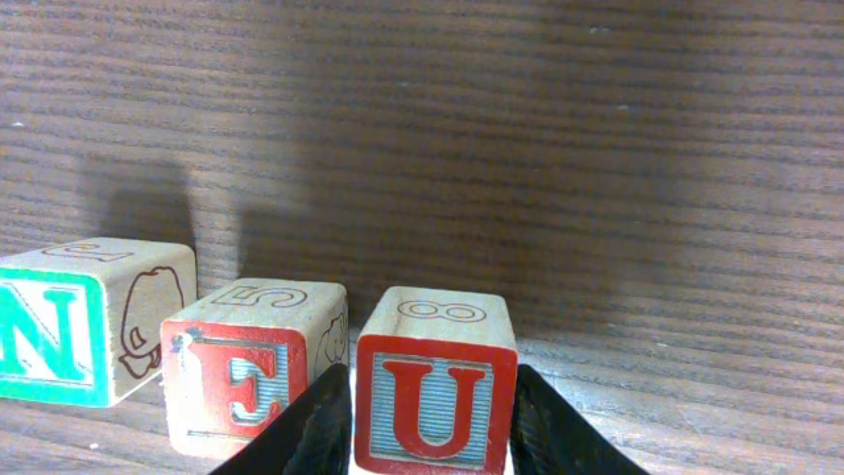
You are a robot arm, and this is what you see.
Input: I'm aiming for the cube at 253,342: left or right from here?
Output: Left!
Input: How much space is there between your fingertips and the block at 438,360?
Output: The block at 438,360 is 2.1 cm away.
